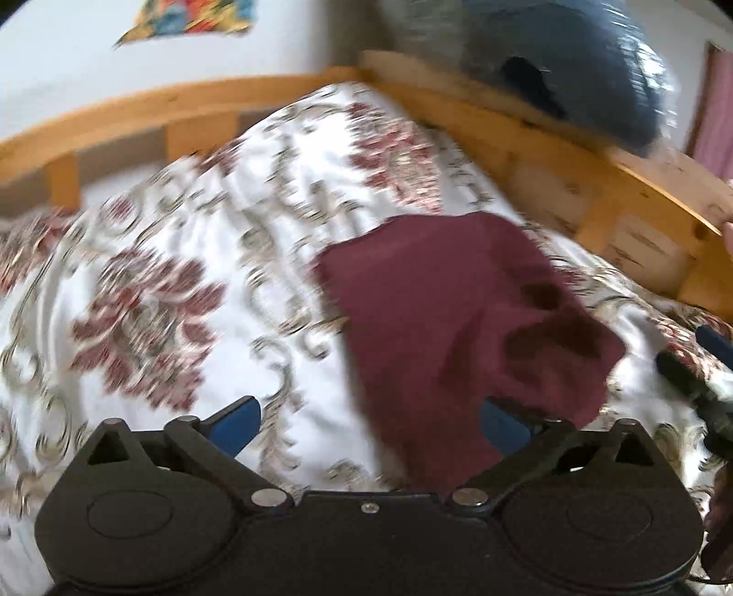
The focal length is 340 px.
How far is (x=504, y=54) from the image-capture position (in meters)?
0.32

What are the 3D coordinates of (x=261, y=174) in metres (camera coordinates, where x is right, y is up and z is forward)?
(-0.138, 0.178, 0.391)

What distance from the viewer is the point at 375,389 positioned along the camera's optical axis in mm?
265

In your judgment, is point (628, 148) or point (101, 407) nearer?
point (101, 407)

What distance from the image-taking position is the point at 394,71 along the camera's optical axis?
20.73 inches

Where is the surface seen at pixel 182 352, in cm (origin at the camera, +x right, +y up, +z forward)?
(-16.0, -3.1, 25.8)

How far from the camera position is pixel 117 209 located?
324 mm

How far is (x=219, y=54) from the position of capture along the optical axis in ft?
1.32

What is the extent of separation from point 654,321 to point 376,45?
2.445 feet

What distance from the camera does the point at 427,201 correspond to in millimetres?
436

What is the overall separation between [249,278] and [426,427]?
208mm

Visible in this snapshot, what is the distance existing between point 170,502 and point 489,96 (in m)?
0.59

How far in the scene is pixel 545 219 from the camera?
0.48m

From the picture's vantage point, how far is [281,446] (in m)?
0.23

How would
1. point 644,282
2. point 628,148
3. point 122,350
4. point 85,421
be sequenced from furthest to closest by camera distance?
point 644,282
point 628,148
point 122,350
point 85,421

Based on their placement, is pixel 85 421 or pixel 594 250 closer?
pixel 85 421

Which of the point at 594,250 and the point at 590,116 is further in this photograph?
the point at 594,250

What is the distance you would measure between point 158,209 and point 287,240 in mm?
183

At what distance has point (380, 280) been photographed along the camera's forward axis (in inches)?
13.15

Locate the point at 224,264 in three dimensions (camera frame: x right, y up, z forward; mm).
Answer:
(-141, 50, 306)

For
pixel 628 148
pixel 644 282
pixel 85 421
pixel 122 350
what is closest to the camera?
pixel 85 421

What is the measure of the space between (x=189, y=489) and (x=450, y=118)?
583 millimetres

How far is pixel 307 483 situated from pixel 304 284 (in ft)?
0.63
